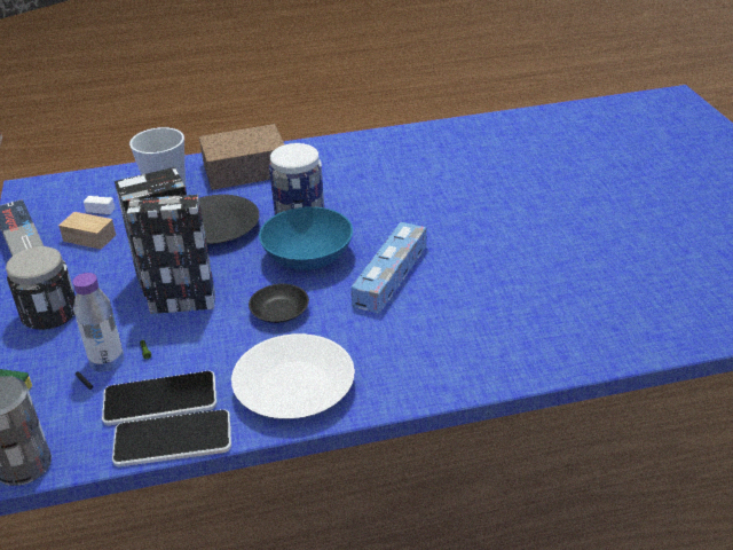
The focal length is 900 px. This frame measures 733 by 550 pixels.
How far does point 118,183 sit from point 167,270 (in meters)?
0.14

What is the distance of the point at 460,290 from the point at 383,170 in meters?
0.38

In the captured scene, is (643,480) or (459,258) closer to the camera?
(459,258)

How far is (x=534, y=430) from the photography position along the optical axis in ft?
6.58

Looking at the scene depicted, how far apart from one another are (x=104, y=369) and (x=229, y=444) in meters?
0.24

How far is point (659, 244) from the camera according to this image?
141.3 cm

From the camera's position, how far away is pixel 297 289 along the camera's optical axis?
132.8 centimetres

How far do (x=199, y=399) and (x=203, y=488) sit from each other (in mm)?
809

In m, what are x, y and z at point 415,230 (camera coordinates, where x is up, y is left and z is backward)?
(0.068, -0.076, -1.402)

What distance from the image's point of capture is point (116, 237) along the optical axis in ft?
4.87

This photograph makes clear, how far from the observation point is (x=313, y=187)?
1.45m

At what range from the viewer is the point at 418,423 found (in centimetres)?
113.9

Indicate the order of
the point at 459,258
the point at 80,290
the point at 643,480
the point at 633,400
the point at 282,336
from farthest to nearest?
the point at 633,400 → the point at 643,480 → the point at 459,258 → the point at 282,336 → the point at 80,290

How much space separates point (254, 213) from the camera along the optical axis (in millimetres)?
1494

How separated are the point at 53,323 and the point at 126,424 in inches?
9.71

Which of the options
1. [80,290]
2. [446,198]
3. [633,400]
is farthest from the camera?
[633,400]

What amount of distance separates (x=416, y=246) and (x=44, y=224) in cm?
63.9

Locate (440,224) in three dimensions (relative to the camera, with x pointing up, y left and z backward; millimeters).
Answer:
(84, -121, -1482)

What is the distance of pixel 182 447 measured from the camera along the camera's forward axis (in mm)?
1096

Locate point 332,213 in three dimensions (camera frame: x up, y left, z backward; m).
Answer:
(0.098, 0.054, -1.440)

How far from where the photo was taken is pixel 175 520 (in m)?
1.84

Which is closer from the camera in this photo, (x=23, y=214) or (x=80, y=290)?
(x=80, y=290)
